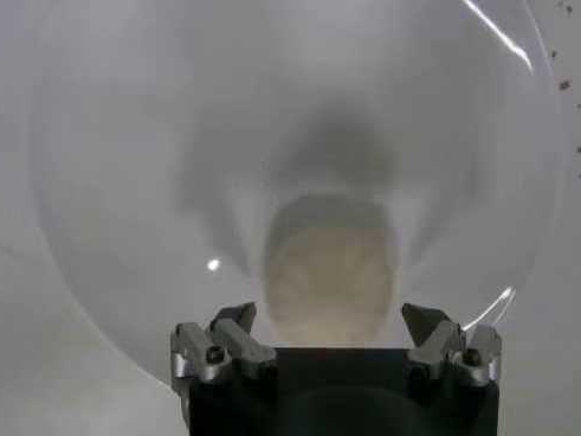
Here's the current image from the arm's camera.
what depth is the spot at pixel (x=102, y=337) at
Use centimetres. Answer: Approx. 22.9 cm.
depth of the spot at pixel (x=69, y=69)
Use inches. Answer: Approx. 8.5 in.
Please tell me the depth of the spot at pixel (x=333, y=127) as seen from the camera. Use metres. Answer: Approx. 0.243 m.
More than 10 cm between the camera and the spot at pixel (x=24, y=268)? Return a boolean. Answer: True
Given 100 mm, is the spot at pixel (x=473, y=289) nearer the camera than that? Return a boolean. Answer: False
